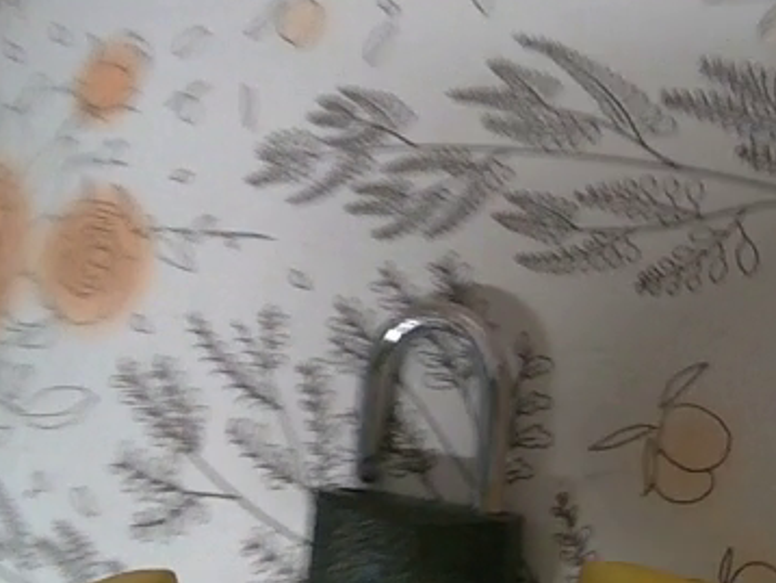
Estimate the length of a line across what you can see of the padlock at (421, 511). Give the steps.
Physical size ≈ 3.0 cm
Endpoints: (318, 500), (520, 522)
Size in pixels = √((520 - 318)² + (522 - 500)²) = 203 px
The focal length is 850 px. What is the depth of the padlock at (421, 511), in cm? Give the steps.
Distance from the camera = focal length × physical size / size in pixels = 850 × 3.0 / 203 = 12.6 cm
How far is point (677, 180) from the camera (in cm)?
12.0
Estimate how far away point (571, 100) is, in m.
0.129
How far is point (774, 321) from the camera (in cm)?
11.1
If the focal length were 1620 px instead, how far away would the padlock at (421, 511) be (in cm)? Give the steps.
Distance from the camera = focal length × physical size / size in pixels = 1620 × 3.0 / 203 = 23.9 cm
